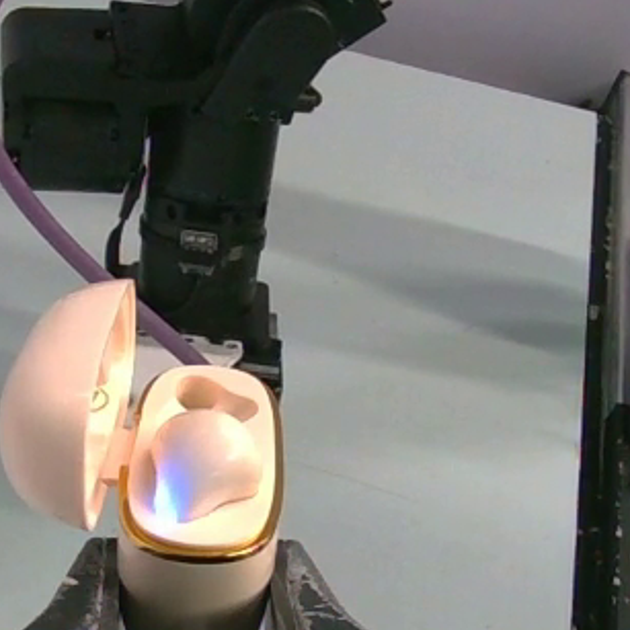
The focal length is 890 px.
Question: How wide is the pale earbud, so I know how far to open the claw in mm? Digits only.
Answer: 14

Question: Taking depth into account, what's the distance between the charging case seen at column 72, row 425 and the pale earbud seen at column 206, row 458 in mm? Digits only.
Answer: 18

